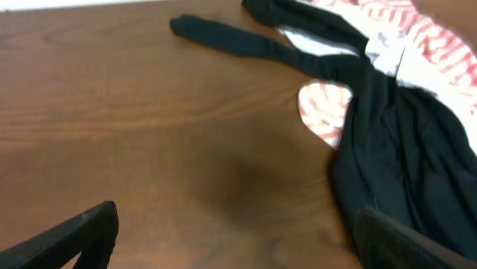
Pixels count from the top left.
Compute the lateral displacement of the black cloth @ (405, 167) from the center of the fingertips. (in mm) Roughly is fine. -> 224 right
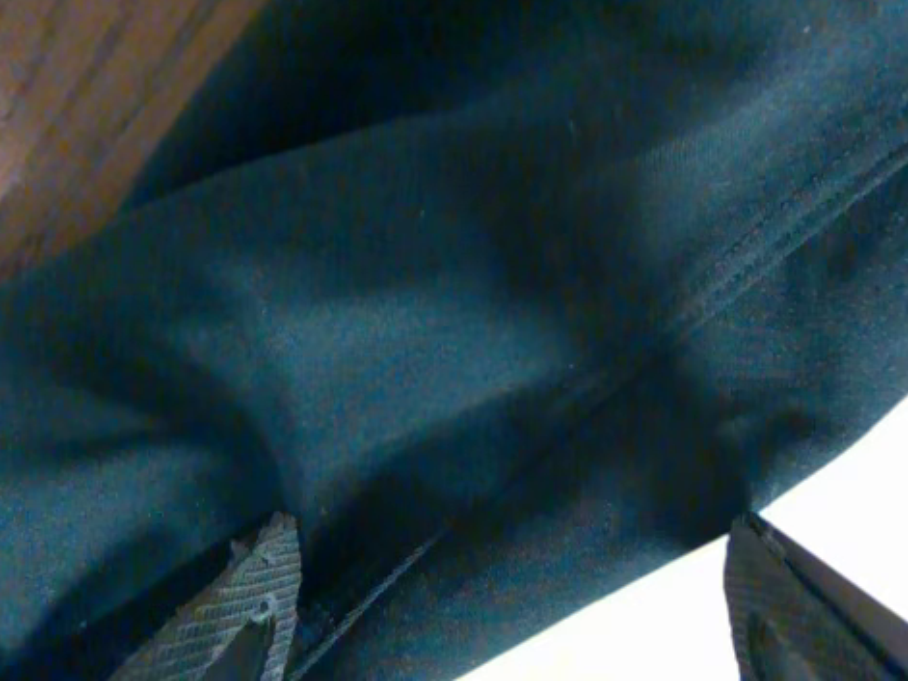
Compute the lateral displacement of the black cloth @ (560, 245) from the center of the fingertips. (in mm) Roughly is fine. -> 7 right
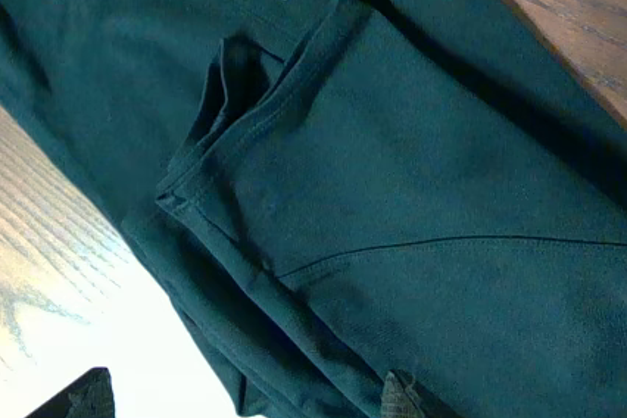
Compute the lateral displacement of the black cloth @ (381, 199) from the center of the fingertips. (in mm) Roughly is fine. -> 59 right
